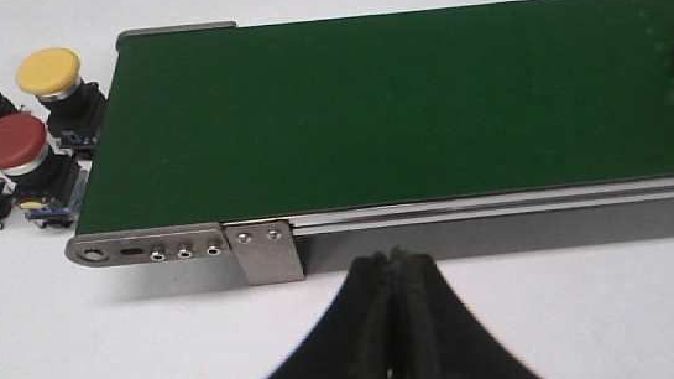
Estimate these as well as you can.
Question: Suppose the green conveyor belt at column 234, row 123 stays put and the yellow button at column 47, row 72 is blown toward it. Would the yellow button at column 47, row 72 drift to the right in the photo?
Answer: yes

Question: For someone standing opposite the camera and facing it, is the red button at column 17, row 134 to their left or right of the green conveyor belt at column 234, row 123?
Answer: right

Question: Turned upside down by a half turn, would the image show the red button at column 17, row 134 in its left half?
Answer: no

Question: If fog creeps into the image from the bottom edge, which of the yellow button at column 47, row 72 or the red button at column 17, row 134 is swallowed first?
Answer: the red button

